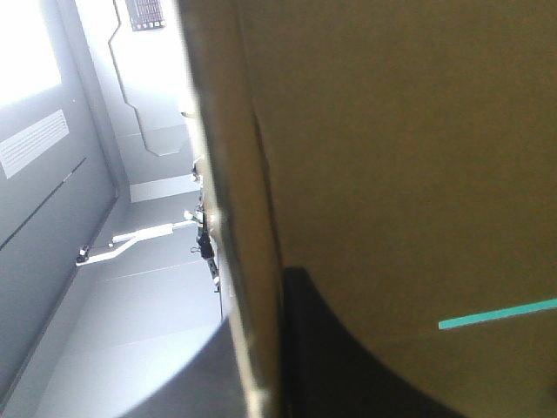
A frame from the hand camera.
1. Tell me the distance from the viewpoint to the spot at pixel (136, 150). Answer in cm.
520.2 centimetres
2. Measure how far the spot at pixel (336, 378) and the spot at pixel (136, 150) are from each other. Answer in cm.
542.4 centimetres
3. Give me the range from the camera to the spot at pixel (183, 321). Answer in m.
3.160 metres
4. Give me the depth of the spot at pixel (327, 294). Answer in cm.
17.0 centimetres
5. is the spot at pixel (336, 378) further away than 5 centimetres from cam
yes
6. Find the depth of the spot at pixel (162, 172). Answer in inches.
208.2 inches
